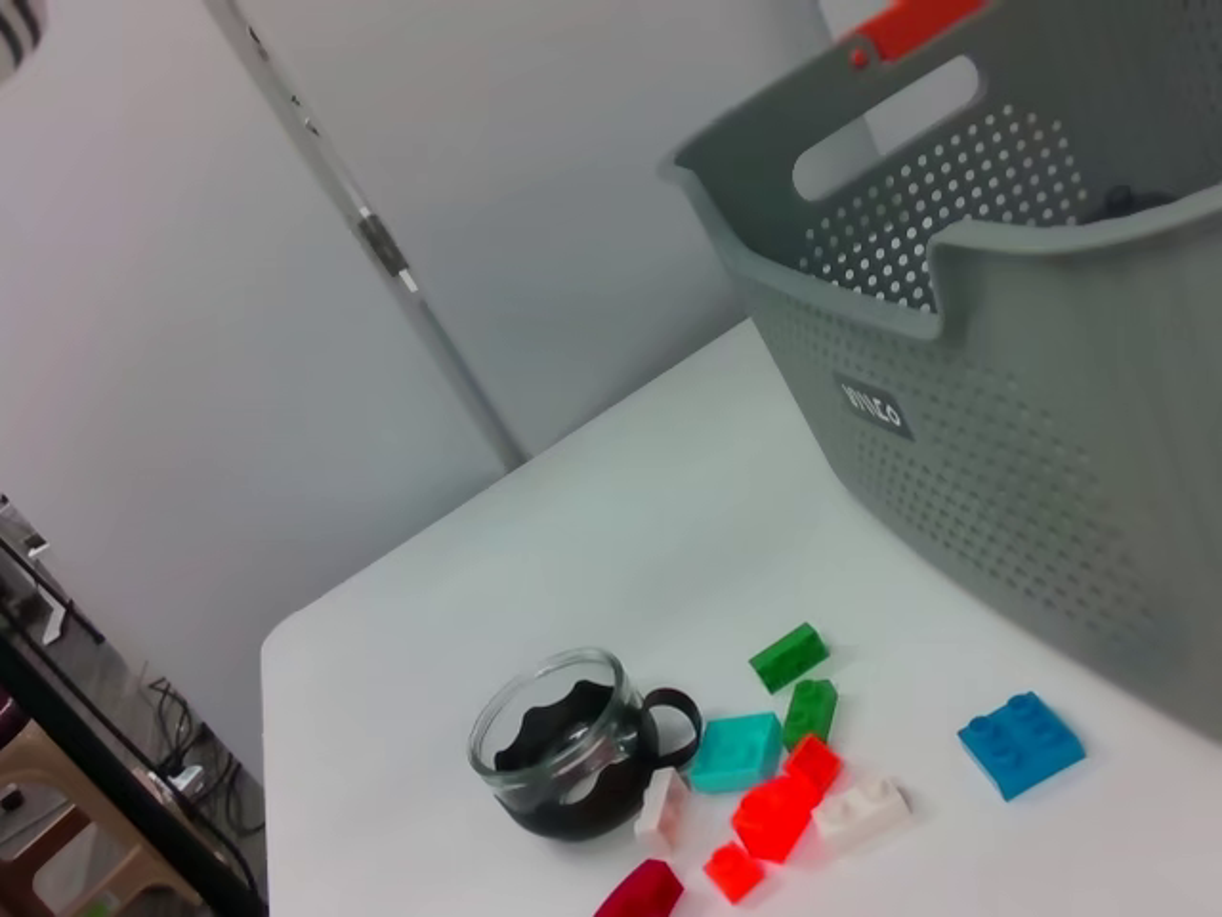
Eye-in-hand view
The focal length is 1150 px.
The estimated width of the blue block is 3.3 centimeters.
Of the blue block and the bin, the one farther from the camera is the blue block.
